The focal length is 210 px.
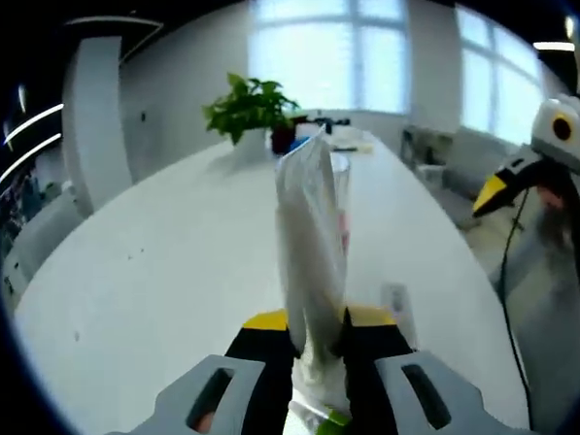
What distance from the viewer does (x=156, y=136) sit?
2.219 meters

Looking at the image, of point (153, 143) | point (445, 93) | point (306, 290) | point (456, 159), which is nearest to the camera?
point (306, 290)

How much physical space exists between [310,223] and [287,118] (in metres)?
0.832

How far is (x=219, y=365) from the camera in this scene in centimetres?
5.4

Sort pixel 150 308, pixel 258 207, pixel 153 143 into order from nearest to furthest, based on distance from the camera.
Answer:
1. pixel 150 308
2. pixel 258 207
3. pixel 153 143

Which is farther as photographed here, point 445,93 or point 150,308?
point 445,93

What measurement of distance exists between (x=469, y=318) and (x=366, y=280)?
0.497ft

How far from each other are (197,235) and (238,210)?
110 millimetres

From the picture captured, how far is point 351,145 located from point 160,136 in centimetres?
255.1

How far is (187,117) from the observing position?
2080mm

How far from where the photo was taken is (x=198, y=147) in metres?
2.267

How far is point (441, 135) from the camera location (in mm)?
1449

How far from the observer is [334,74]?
167.3 centimetres

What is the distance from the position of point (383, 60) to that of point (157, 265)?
7.724ft

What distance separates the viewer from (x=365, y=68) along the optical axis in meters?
1.575

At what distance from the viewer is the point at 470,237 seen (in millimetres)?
856

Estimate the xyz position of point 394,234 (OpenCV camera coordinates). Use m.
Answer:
(0.177, 0.029, 0.317)

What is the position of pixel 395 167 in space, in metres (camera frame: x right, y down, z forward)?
(0.362, -0.175, 0.631)

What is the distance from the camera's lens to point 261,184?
568 millimetres

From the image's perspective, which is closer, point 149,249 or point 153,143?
point 149,249

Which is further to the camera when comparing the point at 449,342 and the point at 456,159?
the point at 456,159

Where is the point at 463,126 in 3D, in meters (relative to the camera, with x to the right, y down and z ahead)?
(1.939, -1.061, 1.545)

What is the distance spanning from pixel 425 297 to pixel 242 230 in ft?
1.025
